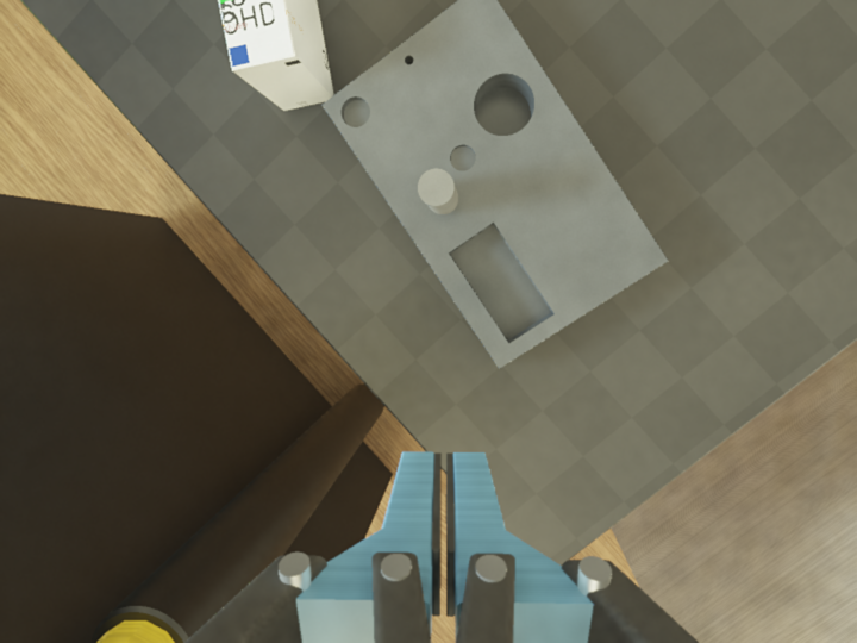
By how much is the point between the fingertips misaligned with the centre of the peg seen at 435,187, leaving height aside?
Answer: 9.1cm
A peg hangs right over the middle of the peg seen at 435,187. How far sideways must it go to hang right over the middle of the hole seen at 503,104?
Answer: 7.0cm
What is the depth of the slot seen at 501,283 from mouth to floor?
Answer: 1.6cm
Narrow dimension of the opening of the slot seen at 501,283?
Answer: 3.6cm
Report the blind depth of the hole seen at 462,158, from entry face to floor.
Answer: 0.5cm
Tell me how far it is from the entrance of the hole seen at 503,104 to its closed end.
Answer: 2.7cm
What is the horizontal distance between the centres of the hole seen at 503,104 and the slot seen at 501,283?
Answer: 11.4cm
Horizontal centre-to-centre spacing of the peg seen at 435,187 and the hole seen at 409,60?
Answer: 9.1cm
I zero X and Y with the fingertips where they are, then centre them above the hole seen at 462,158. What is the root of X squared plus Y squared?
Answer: 11.5cm
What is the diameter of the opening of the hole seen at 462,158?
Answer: 1.7cm
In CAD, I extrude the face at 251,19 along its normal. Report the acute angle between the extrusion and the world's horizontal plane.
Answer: 90°
